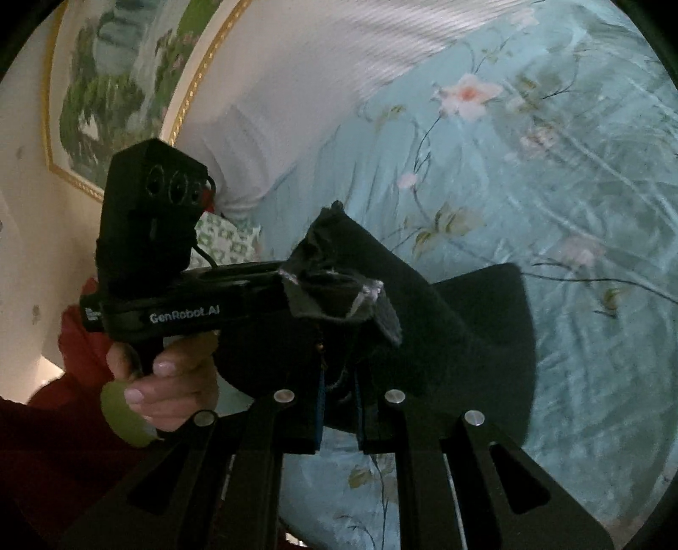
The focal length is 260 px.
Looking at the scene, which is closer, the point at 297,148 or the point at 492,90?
the point at 492,90

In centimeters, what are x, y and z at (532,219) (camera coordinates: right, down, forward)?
(16.3, -5.0, 16.7)

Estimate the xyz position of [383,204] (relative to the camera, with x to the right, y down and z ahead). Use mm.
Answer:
(64, -100, 332)

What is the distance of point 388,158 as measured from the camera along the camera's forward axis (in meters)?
0.36

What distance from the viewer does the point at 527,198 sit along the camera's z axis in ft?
0.58

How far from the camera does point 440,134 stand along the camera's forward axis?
0.959ft

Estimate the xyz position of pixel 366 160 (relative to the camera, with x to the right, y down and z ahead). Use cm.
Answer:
(5.1, -19.7, 39.6)

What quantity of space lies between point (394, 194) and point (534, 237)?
0.20m

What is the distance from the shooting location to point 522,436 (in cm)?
10.4

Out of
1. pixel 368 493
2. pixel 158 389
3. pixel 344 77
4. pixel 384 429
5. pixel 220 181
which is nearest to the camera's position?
pixel 384 429

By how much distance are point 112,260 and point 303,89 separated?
503mm

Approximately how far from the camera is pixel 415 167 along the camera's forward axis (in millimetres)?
309

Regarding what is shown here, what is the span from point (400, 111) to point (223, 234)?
0.53 metres

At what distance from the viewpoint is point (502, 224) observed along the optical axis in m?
0.19

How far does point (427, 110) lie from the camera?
1.043ft

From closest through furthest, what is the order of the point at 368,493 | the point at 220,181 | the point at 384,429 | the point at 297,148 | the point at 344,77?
the point at 384,429 < the point at 368,493 < the point at 344,77 < the point at 297,148 < the point at 220,181

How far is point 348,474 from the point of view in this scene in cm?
19.0

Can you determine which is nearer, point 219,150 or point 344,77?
point 344,77

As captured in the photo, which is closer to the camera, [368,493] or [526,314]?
[526,314]

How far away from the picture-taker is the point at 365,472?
181mm

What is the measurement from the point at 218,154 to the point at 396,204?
20.53 inches

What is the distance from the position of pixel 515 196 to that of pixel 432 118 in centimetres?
20.2

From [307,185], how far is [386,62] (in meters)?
0.31
